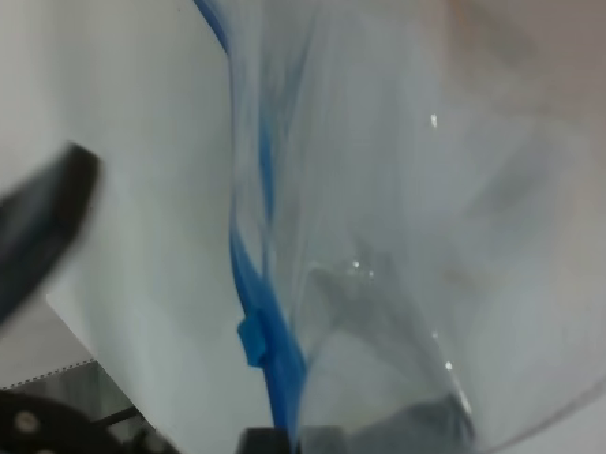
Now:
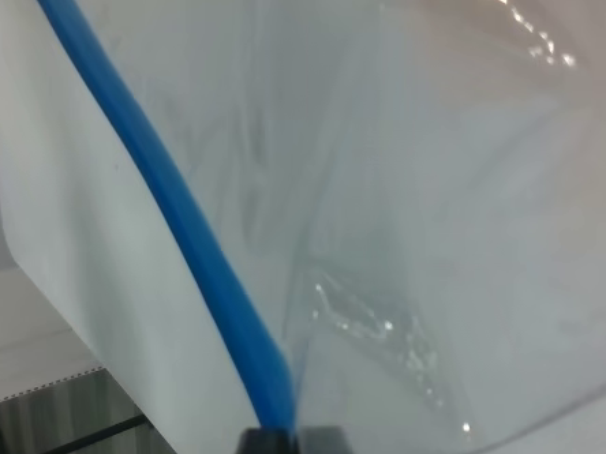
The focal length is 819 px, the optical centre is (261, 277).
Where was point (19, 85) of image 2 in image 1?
[7, 75]
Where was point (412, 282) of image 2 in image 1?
[401, 271]
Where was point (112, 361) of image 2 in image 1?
[102, 353]
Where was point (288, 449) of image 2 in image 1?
on the gripper
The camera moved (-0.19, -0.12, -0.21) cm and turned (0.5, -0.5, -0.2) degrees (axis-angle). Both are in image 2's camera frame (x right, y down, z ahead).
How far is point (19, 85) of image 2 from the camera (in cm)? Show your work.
In image 1: (7, 75)
Lens distortion: small
Without the rotation = (7, 75) rotated by (-0.5, 0.5, 0.2) degrees = (16, 82)
Parallax in x = 16 - 19 = -3 px, too small to triangulate
Depth ≈ 64.2 cm
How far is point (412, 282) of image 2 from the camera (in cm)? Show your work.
In image 1: (401, 271)
Lens distortion: small
Without the rotation = (401, 271) rotated by (-0.5, 0.5, 0.2) degrees = (408, 279)
Parallax in x = 408 - 412 = -4 px, too small to triangulate
Depth ≈ 30.6 cm
